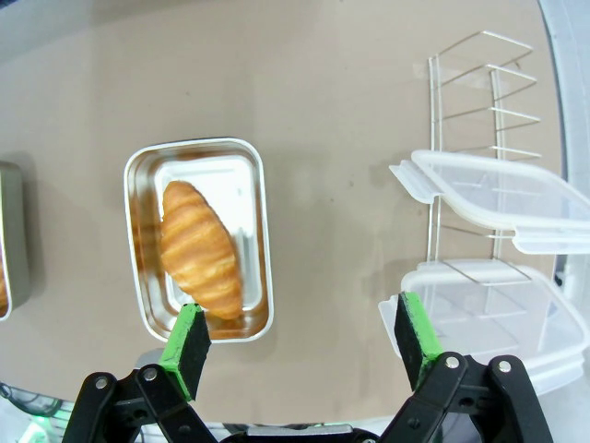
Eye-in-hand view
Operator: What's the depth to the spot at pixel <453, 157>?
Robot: 29.8 cm.
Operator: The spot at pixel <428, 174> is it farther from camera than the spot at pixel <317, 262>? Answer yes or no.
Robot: No.
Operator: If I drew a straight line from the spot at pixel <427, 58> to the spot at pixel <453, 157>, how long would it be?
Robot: 12.3 cm.
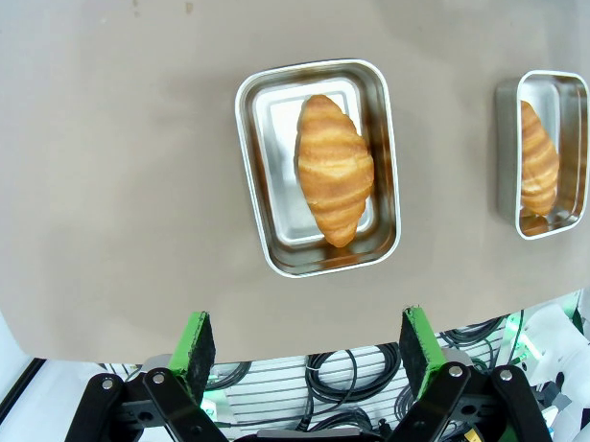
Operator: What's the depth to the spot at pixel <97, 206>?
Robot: 33.7 cm.
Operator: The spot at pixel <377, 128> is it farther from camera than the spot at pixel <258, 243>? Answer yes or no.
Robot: No.
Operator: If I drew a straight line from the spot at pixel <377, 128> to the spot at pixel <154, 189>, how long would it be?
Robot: 22.7 cm.
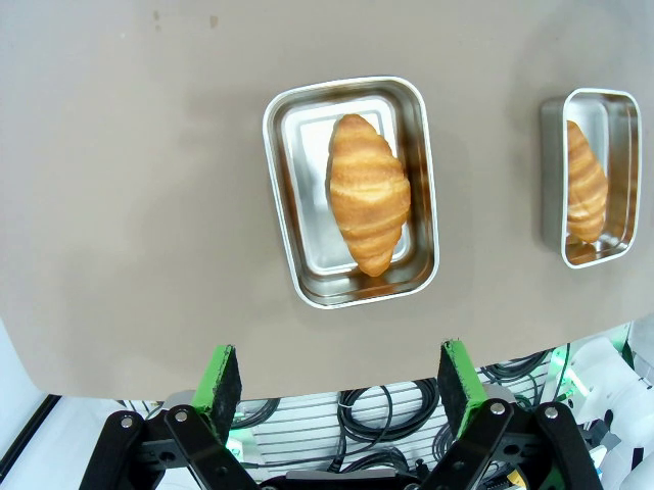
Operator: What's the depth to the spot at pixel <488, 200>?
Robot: 35.4 cm.
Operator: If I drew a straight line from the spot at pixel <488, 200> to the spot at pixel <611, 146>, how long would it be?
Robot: 18.4 cm.
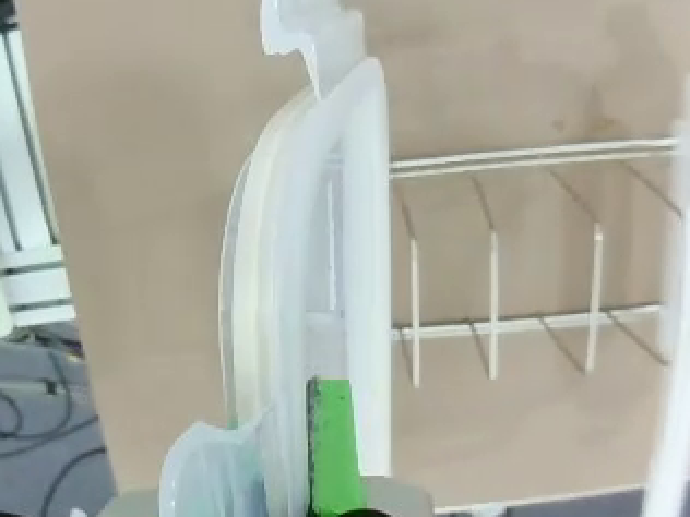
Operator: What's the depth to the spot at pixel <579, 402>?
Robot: 43.4 cm.
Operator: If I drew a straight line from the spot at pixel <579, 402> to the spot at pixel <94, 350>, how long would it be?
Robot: 27.4 cm.
